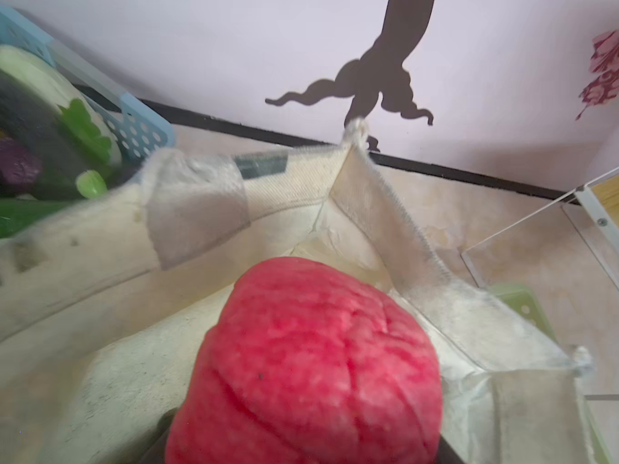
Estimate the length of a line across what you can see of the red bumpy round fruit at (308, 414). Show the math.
Real size ≈ 5.9 cm
Edge pixels: (192, 376), (436, 457)
Size in pixels = sqrt((436 - 192)^2 + (457 - 376)^2) = 257 px
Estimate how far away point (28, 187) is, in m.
0.270
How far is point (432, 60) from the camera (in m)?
0.386
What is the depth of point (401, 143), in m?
0.496
